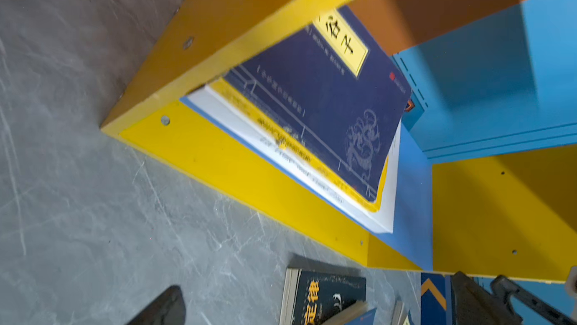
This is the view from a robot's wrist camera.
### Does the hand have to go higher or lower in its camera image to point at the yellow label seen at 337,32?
Up

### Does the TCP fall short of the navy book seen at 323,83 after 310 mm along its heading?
No

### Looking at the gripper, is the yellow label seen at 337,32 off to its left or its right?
Right

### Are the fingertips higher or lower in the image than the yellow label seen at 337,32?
Lower

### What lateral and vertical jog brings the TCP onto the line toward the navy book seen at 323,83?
3 mm right / 23 mm up

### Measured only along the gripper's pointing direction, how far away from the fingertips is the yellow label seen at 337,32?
202 mm

